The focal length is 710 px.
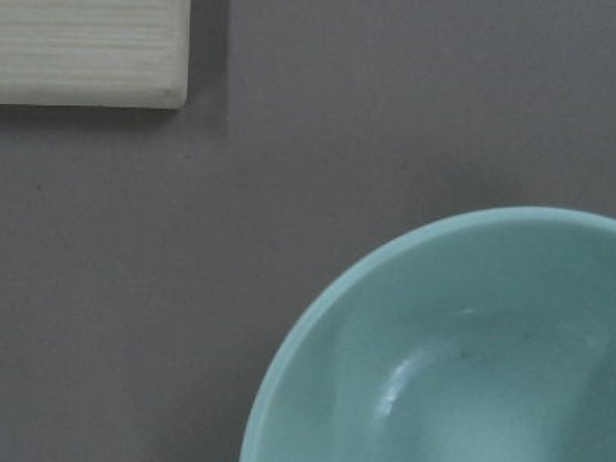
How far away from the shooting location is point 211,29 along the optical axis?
0.220 m

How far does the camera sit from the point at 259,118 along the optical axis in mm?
219

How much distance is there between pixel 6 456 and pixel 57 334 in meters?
0.039

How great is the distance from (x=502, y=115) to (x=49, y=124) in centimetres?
14.0

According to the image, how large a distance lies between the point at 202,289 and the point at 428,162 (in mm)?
80

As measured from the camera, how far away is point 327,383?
0.653 ft

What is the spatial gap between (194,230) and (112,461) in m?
0.073

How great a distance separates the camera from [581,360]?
0.215 metres

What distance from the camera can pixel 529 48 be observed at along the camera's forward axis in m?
0.224

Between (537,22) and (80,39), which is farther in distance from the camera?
(537,22)

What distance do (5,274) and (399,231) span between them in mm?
120

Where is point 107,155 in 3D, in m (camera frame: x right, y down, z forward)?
(-0.061, -0.023, 0.216)

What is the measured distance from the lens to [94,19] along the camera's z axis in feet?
0.670

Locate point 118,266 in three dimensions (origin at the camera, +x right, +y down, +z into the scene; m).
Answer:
(-0.058, 0.011, 0.215)

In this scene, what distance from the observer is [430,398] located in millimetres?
214

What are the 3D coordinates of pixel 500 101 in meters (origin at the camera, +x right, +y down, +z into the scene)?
(0.060, -0.040, 0.222)

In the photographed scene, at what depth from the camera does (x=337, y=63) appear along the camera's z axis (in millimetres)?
221

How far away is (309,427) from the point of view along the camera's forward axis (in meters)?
0.197

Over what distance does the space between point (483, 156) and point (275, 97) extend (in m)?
0.067
